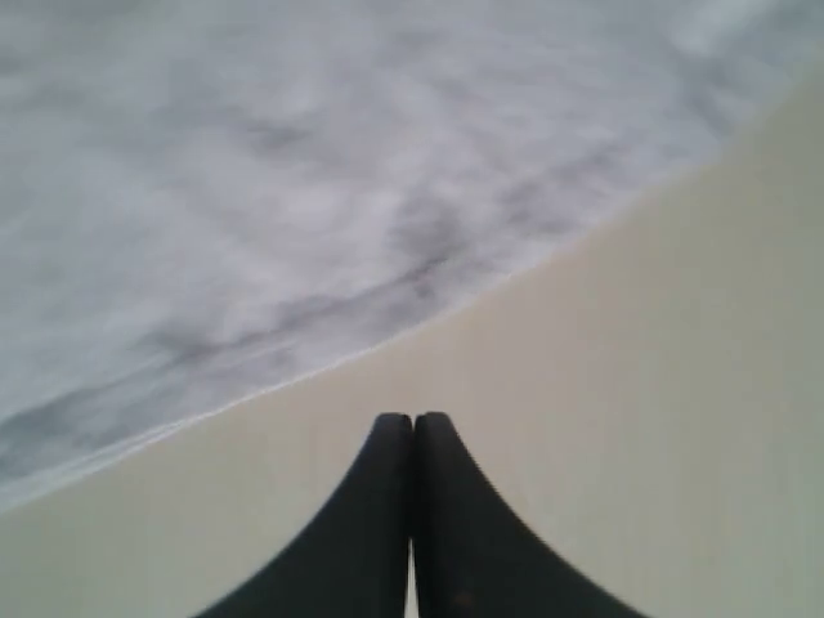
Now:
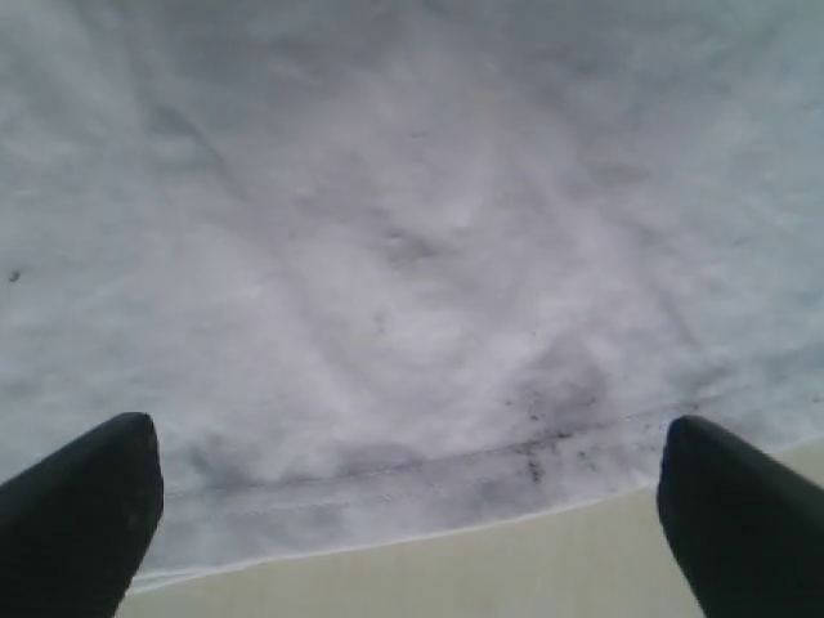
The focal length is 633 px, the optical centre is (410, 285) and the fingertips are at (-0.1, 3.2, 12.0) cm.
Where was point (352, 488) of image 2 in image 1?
[296, 333]
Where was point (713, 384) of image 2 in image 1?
[530, 197]
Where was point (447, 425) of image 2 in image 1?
[351, 272]
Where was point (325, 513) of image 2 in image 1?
[282, 355]
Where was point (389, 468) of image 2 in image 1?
[317, 312]
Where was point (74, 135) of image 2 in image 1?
out of view
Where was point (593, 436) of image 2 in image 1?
[457, 255]
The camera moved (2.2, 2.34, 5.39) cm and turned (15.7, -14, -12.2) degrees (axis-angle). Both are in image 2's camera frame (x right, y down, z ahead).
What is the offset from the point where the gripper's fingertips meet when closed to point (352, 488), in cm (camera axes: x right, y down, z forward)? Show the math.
Same point in image 1: (296, 333)
Lens distortion: small
Corrected for the turn = (296, 333) rotated by (-15.7, 14, 12.2) degrees = (423, 503)
Disparity in x = 423 - 352 = 71 px
Pixels from centre = 423 - 410 = 13 px
Depth = (focal length × move right - pixels from centre × move ahead) / disparity = (633 × 2.2 - 13 × 5.39) / 71 = (1392.6 - 70.07) / 71 = 1322.53 / 71 = 18.6 cm
Right of the camera = (x - centre x) × depth / focal length = (352 - 410) × 18.6 / 633 = -1.7 cm
Down from the camera = (y - centre y) × depth / focal length = (488 - 285) × 18.6 / 633 = 6.0 cm
From the fingertips = (right, down, depth) - fingertips = (-1.7, 6.0, 18.6) - (-0.1, 3.2, 12.0) = (-1.6, 2.8, 6.6) cm
Between the fingers? no
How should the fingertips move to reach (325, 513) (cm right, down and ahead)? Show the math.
Same point in image 1: (282, 355)
Lens distortion: small
Corrected for the turn = (282, 355) rotated by (-15.7, 14, 12.2) degrees = (403, 522)
Disparity in x = 403 - 325 = 78 px
Pixels from centre = 403 - 410 = -7 px
Depth = (focal length × move right - pixels from centre × move ahead) / disparity = (633 × 2.2 - (-7) × 5.39) / 78 = (1392.6 - (-37.73)) / 78 = 1430.33 / 78 = 18.3 cm
Right of the camera = (x - centre x) × depth / focal length = (325 - 410) × 18.3 / 633 = -2.5 cm
Down from the camera = (y - centre y) × depth / focal length = (513 - 285) × 18.3 / 633 = 6.6 cm
From the fingertips = (right, down, depth) - fingertips = (-2.5, 6.6, 18.3) - (-0.1, 3.2, 12.0) = (-2.4, 3.4, 6.3) cm
Between the fingers? no
